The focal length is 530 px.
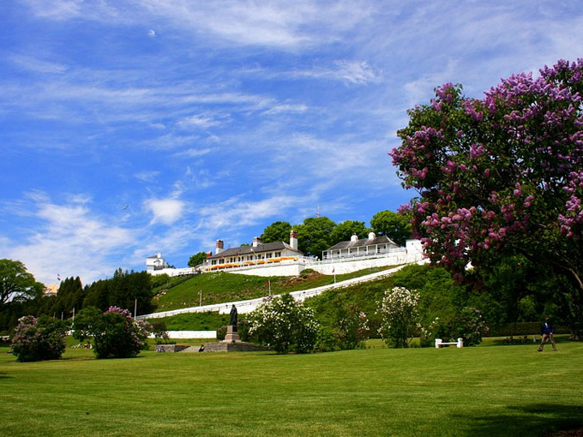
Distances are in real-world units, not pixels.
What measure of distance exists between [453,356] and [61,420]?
17.0m

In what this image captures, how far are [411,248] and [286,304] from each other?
4392 centimetres

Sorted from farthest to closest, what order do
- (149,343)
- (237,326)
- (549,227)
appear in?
1. (149,343)
2. (237,326)
3. (549,227)

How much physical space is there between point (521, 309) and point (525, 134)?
2803 centimetres

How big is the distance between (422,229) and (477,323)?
25.1m

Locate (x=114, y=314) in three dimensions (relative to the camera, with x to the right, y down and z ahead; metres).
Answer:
(-10.71, 5.83, 32.15)

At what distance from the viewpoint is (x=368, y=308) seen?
168 ft

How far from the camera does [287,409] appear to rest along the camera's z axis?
981 centimetres

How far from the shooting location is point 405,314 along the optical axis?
33.1 meters

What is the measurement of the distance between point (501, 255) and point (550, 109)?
2.09m

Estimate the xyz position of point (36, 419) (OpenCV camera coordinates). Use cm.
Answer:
(-425, 335, 887)

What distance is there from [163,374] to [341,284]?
44.9m

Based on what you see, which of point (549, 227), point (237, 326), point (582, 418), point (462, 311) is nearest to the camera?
point (549, 227)

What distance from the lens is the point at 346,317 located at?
34.9 m

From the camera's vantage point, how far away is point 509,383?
13605 millimetres

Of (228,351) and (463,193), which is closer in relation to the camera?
(463,193)

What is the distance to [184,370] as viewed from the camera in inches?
824

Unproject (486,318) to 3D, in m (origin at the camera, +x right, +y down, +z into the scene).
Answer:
(11.81, 6.05, 32.18)

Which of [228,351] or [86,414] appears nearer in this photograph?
[86,414]

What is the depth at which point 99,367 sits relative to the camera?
922 inches

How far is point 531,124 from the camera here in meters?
7.15

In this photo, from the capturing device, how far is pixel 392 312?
3334 cm
